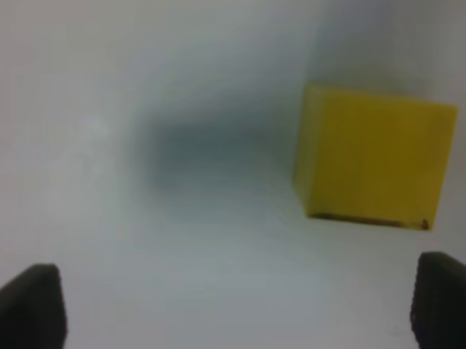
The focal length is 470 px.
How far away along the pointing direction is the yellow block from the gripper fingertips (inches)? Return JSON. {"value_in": 1.2}
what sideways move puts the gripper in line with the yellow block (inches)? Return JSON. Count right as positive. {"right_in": 1.7}
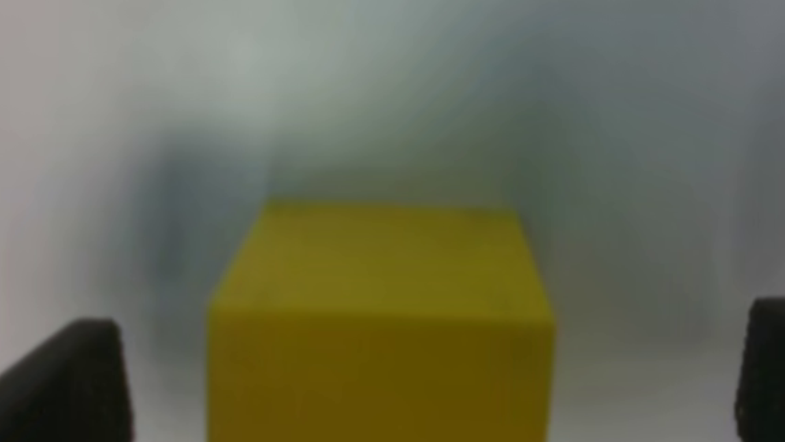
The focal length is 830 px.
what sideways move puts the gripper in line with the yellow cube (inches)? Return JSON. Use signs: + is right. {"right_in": -0.2}
